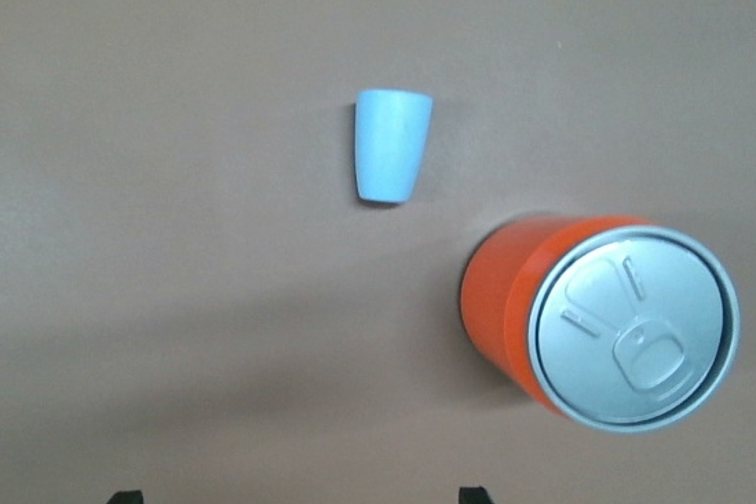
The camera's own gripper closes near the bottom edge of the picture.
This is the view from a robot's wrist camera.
What is the distance that the fingertips are from the cup at (391, 145)?
approx. 446 millimetres
How far would my fingertips travel in a straight line to get to the tall orange can at (596, 321)?
approx. 329 millimetres
